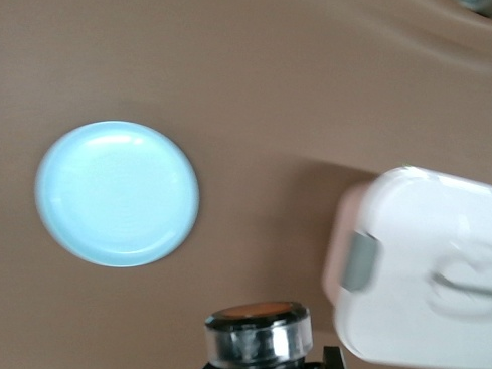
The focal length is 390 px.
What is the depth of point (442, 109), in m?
0.60
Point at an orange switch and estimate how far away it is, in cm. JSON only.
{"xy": [259, 362], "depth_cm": 11.9}
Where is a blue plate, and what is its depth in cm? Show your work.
Location: (117, 193)
Opposite edges: (117, 121), (117, 266)
Apparent size = 266 - 121 = 145 px
Physical size ≈ 18.6 cm
Distance from the camera = focal length × physical size / apparent size = 390 × 18.6 / 145 = 50.0 cm
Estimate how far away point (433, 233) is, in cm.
46.0
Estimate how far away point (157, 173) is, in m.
0.51
